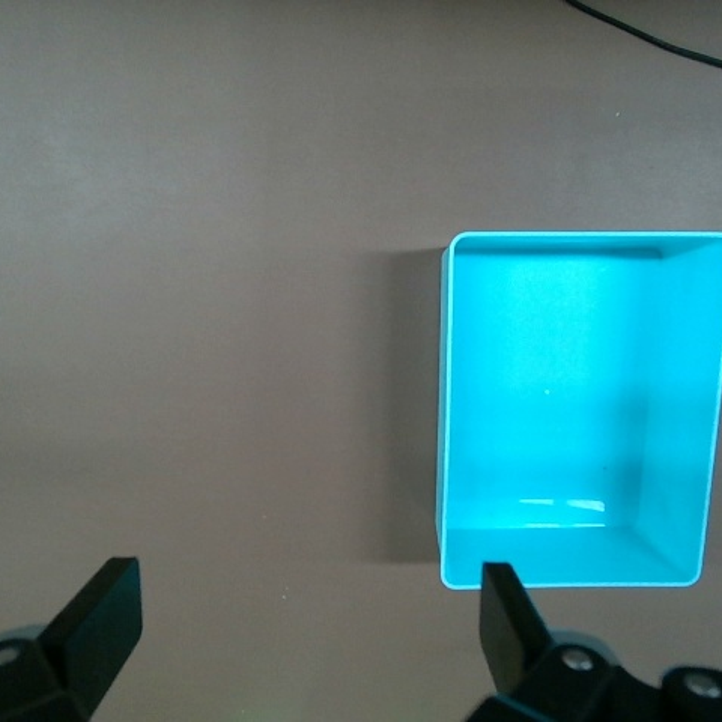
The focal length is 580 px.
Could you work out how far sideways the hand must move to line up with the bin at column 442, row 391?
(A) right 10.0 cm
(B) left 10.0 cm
A
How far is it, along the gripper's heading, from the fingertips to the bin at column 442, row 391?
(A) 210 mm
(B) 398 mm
B
